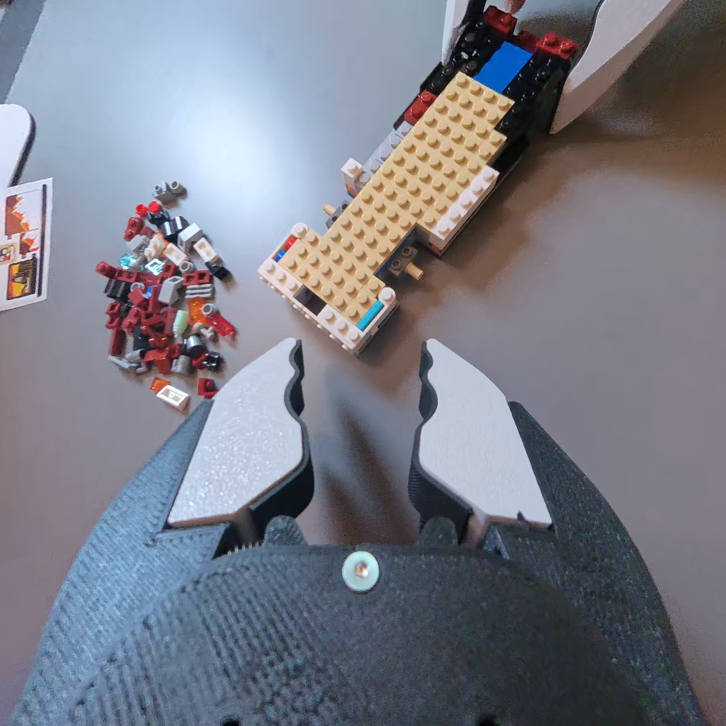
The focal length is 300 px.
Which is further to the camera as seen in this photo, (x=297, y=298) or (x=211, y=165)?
(x=211, y=165)

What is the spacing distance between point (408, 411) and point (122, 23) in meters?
0.38

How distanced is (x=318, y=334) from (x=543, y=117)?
16.7 centimetres

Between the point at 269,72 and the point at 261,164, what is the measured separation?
0.07m

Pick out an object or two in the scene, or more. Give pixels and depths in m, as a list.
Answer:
- grey tabletop (589,353): 0.140 m

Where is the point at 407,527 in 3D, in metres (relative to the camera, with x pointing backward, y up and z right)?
(-0.141, -0.076, 0.021)

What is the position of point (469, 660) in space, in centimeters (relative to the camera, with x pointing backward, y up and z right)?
(-4.1, -4.0, 1.4)

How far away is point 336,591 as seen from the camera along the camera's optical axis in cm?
4.7

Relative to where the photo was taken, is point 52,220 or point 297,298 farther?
point 52,220

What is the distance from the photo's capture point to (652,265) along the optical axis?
14.1 centimetres

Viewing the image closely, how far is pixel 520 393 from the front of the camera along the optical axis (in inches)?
5.61

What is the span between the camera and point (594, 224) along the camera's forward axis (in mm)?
149

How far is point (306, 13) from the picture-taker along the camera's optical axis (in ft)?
0.69

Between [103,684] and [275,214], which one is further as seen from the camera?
[275,214]

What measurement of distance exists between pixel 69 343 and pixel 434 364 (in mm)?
233

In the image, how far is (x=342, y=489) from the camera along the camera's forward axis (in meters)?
0.15

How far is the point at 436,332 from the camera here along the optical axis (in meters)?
0.15

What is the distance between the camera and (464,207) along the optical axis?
0.14 m
